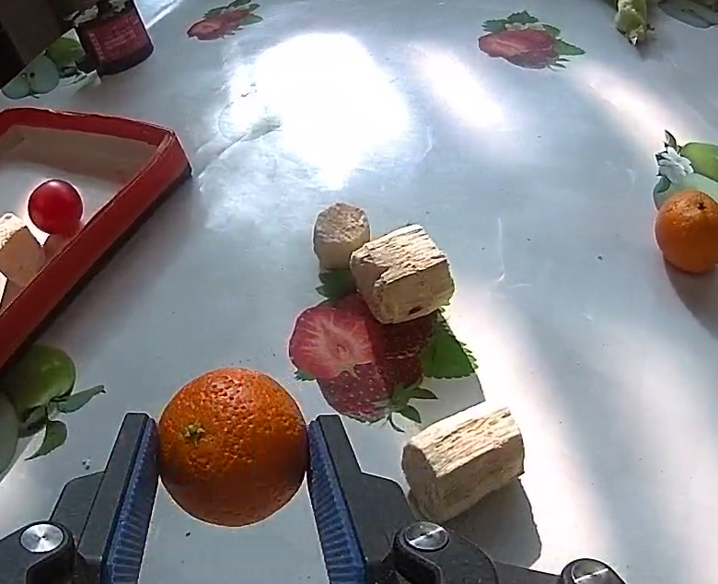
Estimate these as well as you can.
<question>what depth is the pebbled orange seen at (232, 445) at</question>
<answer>About 4.4 in.</answer>
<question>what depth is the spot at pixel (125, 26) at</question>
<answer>About 16.3 in.</answer>
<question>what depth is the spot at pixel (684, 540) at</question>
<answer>About 6.2 in.</answer>
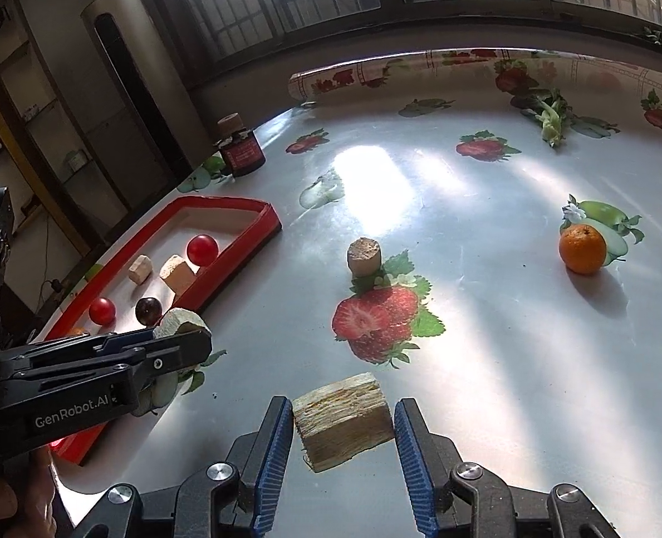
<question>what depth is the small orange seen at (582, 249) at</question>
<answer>About 7.2 in.</answer>
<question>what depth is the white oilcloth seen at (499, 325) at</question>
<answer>About 7.4 in.</answer>
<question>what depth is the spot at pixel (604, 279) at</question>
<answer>About 7.2 in.</answer>
